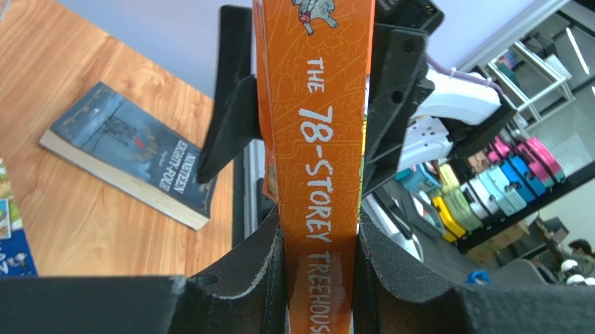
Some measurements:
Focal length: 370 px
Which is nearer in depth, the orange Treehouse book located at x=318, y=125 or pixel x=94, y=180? The orange Treehouse book located at x=318, y=125.
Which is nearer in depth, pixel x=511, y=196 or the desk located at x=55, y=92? The desk located at x=55, y=92.
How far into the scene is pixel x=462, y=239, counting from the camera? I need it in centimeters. 397.2 centimeters.
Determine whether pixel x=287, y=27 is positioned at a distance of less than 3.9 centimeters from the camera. No.
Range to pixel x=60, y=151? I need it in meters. 0.437 meters.
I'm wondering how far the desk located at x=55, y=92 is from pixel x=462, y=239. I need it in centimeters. 417.9 centimeters.
